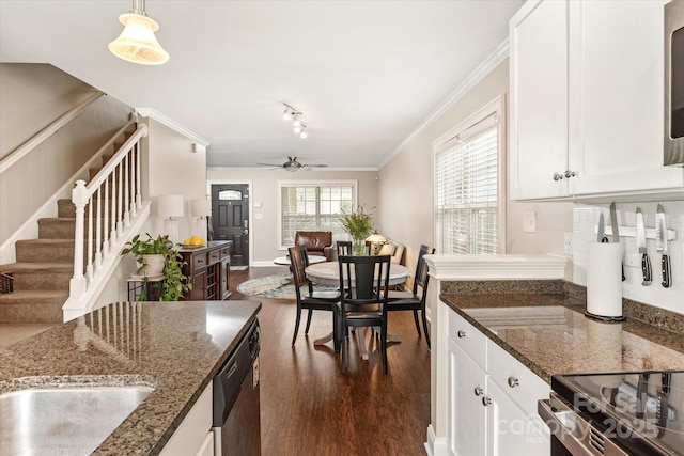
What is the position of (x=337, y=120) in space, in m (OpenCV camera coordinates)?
(-0.06, -1.34, 4.71)

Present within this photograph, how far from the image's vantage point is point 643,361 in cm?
108

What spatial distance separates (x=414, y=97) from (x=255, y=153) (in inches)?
163

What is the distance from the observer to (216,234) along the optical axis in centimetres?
916

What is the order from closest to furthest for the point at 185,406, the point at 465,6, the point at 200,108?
the point at 185,406, the point at 465,6, the point at 200,108

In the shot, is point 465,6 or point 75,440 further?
point 465,6

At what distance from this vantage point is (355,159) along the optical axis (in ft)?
26.7

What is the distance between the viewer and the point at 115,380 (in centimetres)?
94

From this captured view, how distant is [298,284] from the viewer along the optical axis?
11.9ft

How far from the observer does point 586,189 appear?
1.34 metres

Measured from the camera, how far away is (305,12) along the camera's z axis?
221 centimetres

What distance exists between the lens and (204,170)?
611 centimetres

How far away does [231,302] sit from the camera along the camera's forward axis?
1747 mm

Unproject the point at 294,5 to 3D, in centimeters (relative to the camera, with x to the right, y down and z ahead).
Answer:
(-27, -126, 215)

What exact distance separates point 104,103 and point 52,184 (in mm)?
1541

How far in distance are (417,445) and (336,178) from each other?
761cm

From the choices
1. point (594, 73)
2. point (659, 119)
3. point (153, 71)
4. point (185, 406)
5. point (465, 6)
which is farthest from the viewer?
point (153, 71)

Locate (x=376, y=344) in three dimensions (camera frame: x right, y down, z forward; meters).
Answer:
(0.33, 1.11, 3.62)

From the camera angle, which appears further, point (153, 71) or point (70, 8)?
point (153, 71)

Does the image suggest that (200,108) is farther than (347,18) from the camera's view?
Yes

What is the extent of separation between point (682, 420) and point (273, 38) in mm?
2708

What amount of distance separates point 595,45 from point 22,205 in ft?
16.0

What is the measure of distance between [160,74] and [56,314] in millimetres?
2172
